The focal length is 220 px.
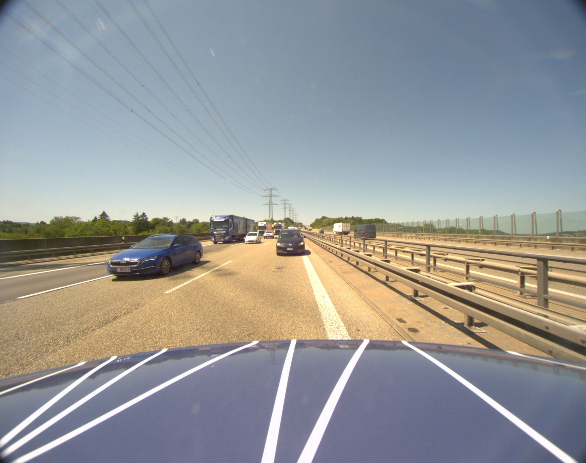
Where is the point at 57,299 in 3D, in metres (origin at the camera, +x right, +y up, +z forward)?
(-6.28, -1.81, 5.73)

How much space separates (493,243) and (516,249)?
657 centimetres

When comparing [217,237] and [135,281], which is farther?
[217,237]

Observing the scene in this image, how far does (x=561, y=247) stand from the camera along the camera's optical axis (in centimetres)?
1904

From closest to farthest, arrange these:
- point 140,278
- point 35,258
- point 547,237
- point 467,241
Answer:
point 140,278, point 35,258, point 547,237, point 467,241

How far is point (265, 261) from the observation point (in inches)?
458

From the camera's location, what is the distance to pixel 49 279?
838 cm

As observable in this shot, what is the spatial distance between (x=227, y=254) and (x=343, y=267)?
1009cm

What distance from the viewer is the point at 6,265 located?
1213 centimetres

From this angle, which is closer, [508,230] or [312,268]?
[312,268]

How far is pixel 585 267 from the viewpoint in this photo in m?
10.00

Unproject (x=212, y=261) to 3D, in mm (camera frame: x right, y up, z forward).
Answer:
(-4543, -1704, 12079)

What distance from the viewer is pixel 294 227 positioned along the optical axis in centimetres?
7339

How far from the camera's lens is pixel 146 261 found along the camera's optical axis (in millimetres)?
7275

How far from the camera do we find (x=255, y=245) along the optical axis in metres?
24.6

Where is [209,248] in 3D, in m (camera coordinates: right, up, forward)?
(-8.56, -1.72, 22.14)

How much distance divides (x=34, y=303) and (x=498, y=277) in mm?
11475

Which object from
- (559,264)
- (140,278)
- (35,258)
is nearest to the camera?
(140,278)

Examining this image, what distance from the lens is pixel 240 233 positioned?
110 feet

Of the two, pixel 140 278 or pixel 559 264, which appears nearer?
pixel 140 278

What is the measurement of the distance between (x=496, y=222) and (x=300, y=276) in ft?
97.8

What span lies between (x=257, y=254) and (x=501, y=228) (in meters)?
28.7

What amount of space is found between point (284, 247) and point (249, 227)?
94.3ft
